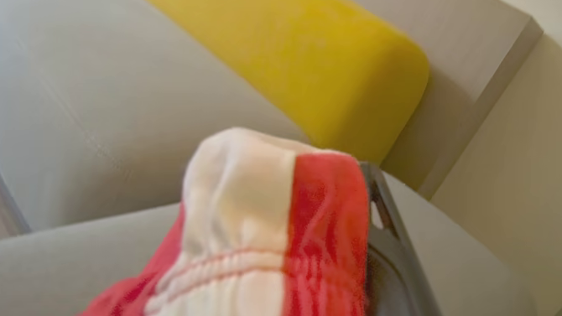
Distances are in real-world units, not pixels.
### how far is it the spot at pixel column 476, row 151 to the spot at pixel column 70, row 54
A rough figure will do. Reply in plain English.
Close to 120 cm.

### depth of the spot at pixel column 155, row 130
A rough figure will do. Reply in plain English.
About 78 cm from the camera.

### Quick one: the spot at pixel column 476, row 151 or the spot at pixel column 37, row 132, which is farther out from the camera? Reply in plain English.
Farther: the spot at pixel column 476, row 151

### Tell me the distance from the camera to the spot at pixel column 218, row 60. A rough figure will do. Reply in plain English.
It's 117 cm away.

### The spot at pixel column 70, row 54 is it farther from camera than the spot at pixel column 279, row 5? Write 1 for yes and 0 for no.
0

